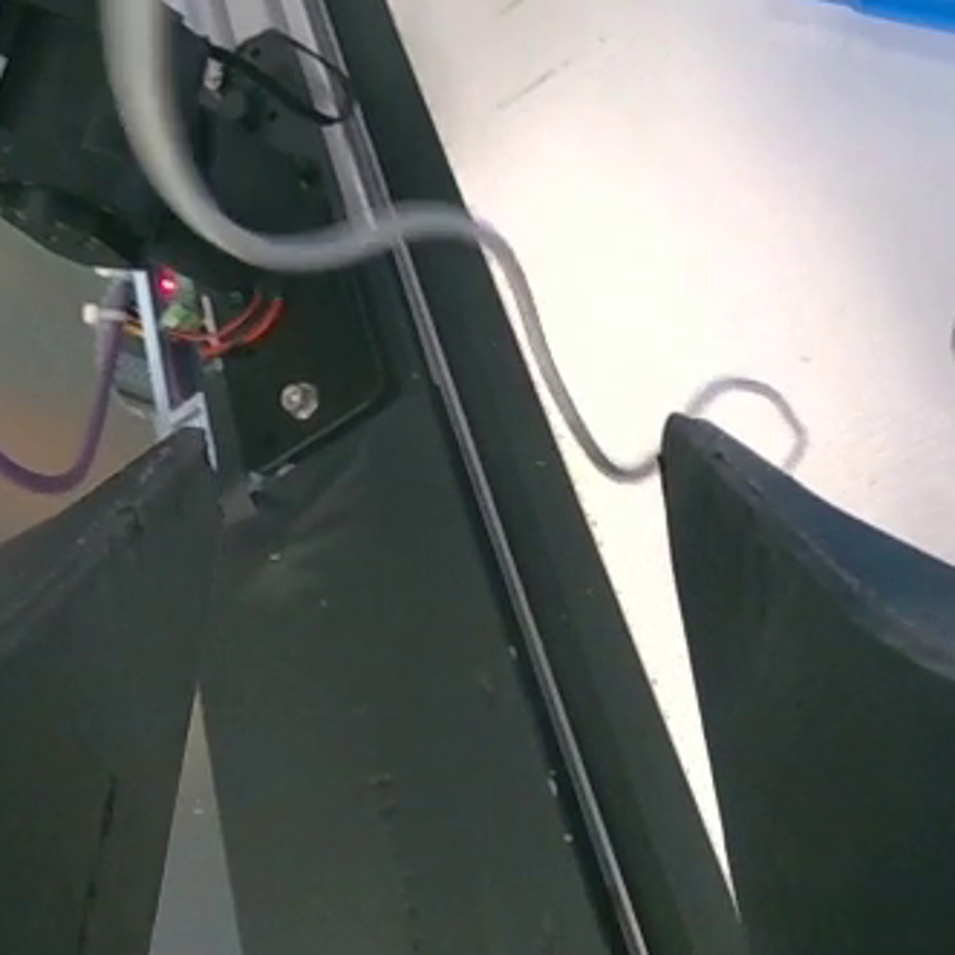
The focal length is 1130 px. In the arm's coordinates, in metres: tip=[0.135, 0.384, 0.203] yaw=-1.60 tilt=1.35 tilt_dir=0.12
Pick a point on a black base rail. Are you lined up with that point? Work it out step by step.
Black base rail: at (393, 477)
Where the gripper would land, going straight down: (853, 631)
Gap right in the picture ≈ -0.149 m
Gap up in the picture ≈ 0.065 m
Picture right, in the arm's axes = (cos(yaw), sin(yaw)) = (cos(-1.60), sin(-1.60)) = (-0.029, -1.000)
Picture up, in the arm's axes = (-sin(yaw), cos(yaw)) = (1.000, -0.029)
Move = gap right × picture right + gap up × picture up = -0.149 × (-0.029, -1.000) + 0.065 × (1.000, -0.029) = (0.069, 0.147) m
New position = tip + move = (0.135, 0.384) + (0.069, 0.147) = (0.204, 0.531) m
Distance to move = √(0.069² + 0.147²) = 0.162 m
Lined up (within 0.02 m)? 0.162 ≥ 0.02, so no
